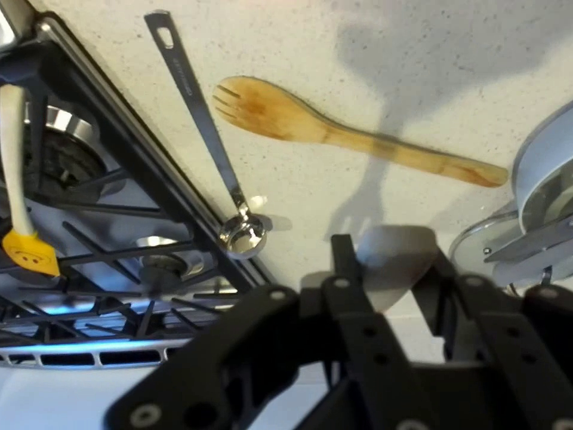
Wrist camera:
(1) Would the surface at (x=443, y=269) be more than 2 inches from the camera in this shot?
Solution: yes
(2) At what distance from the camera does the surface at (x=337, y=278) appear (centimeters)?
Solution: 13.0 centimeters
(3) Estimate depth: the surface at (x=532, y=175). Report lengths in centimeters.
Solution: 37.6 centimeters
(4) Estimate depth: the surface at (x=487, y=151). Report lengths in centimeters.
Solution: 42.1 centimeters
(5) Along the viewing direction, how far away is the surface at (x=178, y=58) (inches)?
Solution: 14.6 inches
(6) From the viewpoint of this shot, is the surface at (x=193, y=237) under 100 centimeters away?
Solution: yes
